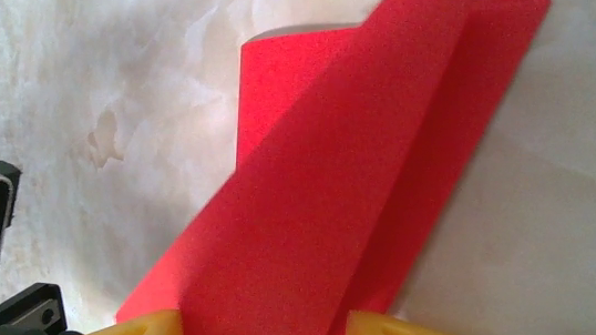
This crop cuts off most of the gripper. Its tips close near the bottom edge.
Homework: in the wrist camera image, how far above or below the gripper axis is the red paper seen at (264, 278) (inches)? Return JSON. Use signs: + is down.
Answer:
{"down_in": -0.5}
How far is the red paper seen at (264, 278) from me, looking through this camera (inches)? Return JSON.
Answer:
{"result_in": 3.6}
